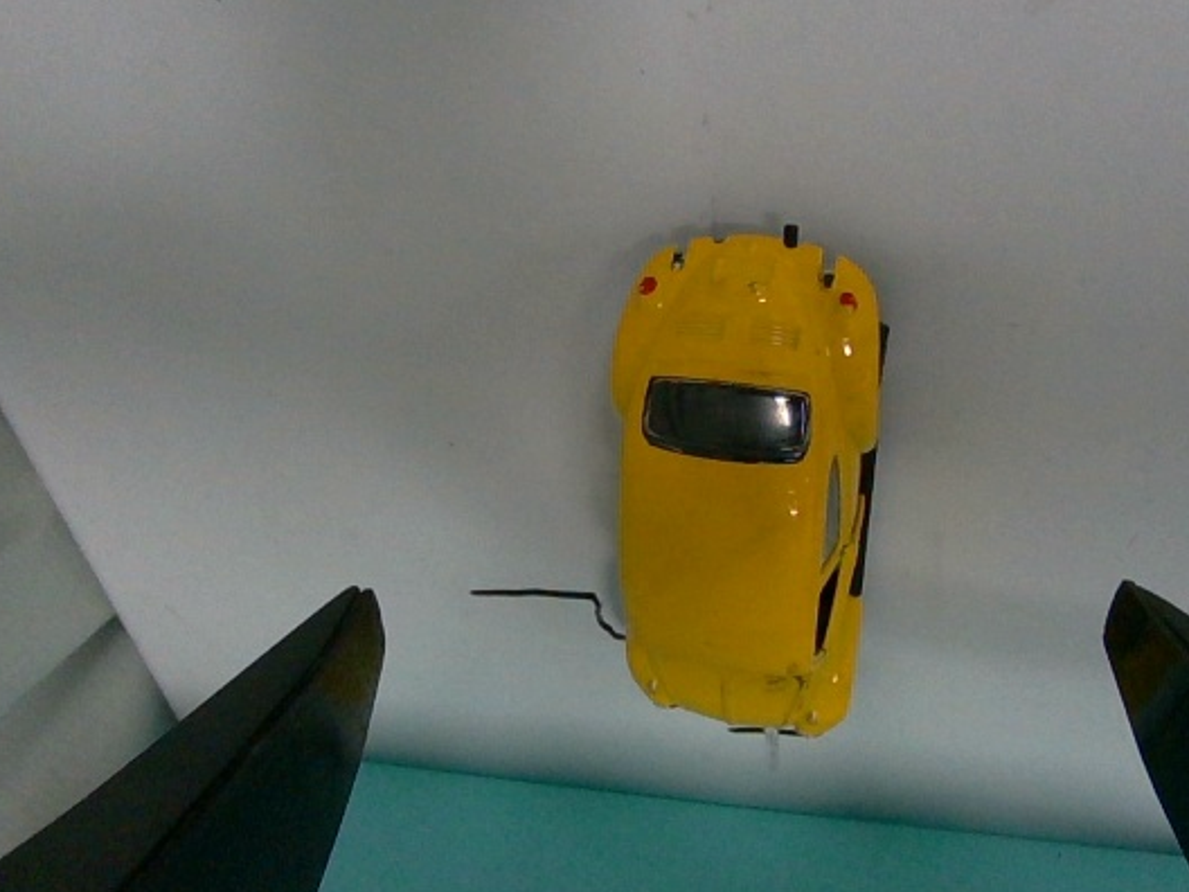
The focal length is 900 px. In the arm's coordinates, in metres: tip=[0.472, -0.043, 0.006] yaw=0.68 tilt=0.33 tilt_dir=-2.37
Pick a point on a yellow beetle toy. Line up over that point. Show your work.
Yellow beetle toy: pixel (744, 480)
Going straight down, the gripper lands at: (795, 410)
Gap right in the picture ≈ -0.006 m
Gap up in the picture ≈ -0.011 m
Picture right, in the arm's axes = (cos(yaw), sin(yaw)) = (cos(0.68), sin(0.68)) = (0.778, 0.629)
Picture up, in the arm's axes = (-sin(yaw), cos(yaw)) = (-0.629, 0.778)
Move = gap right * picture right + gap up * picture up = -0.006 * (0.778, 0.629) + (-0.011) * (-0.629, 0.778) = (0.002, -0.012) m
New position = tip + move = (0.472, -0.043) + (0.002, -0.012) = (0.474, -0.055) m
Length of the move = sqrt(0.002^2 + (-0.012)^2) = 0.012 m
Lined up already (within 0.02 m)? 0.012 < 0.02, so yes
